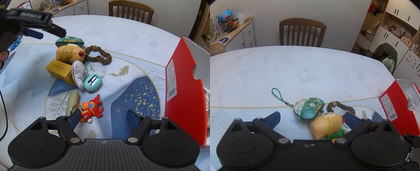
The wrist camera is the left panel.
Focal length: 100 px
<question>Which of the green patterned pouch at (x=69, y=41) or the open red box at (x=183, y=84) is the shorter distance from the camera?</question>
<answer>the open red box</answer>
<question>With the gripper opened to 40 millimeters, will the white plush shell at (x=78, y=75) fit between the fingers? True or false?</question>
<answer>true</answer>
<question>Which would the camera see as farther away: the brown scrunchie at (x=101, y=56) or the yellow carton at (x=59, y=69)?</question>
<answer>the brown scrunchie</answer>
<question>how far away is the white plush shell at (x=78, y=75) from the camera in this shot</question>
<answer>180 millimeters</answer>
